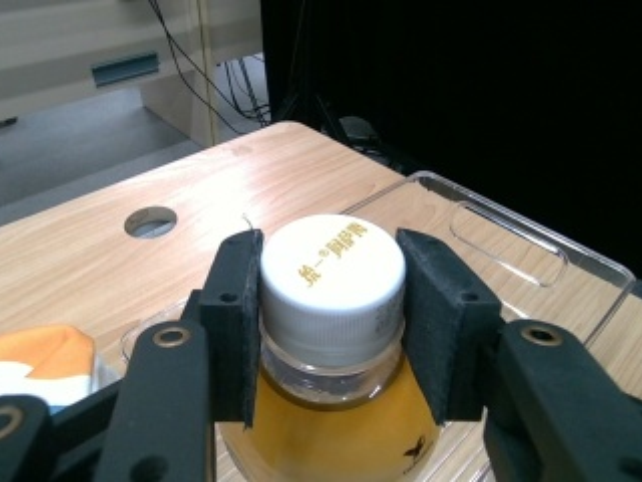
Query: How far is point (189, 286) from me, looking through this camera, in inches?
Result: 13.7 inches
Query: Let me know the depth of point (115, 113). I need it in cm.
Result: 192.7 centimetres
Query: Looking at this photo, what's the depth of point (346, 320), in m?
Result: 0.076 metres
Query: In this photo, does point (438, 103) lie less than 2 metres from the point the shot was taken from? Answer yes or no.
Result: yes
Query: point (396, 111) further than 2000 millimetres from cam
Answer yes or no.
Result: no
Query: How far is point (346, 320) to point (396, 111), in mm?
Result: 1487 millimetres
